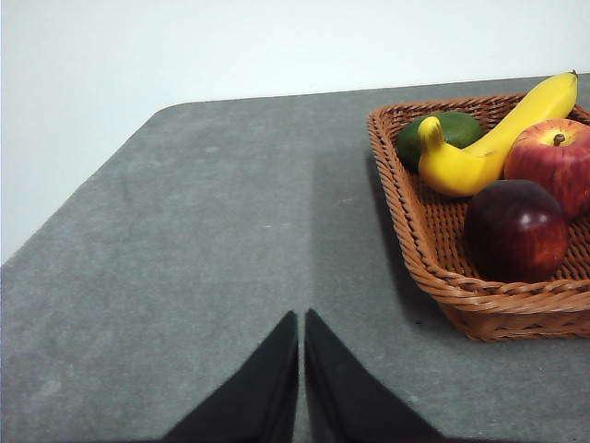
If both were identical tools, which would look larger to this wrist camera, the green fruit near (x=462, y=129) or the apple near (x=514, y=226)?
the apple
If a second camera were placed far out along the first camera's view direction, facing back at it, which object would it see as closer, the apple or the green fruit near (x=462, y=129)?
the green fruit
